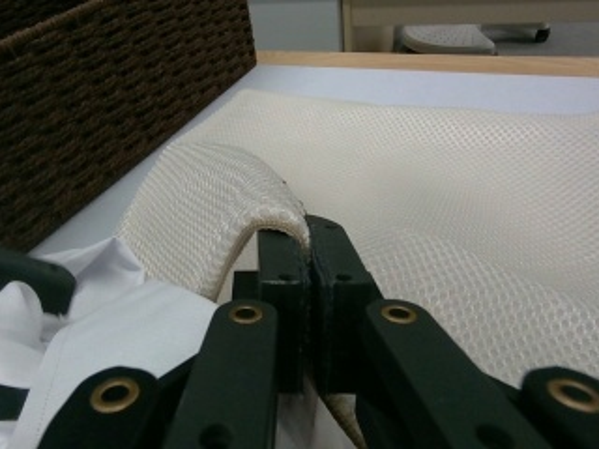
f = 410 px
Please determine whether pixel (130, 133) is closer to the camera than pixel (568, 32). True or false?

True.

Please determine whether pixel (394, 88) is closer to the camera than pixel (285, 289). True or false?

False.

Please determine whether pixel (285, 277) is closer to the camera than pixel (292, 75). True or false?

True.

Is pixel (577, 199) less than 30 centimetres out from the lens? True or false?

True.

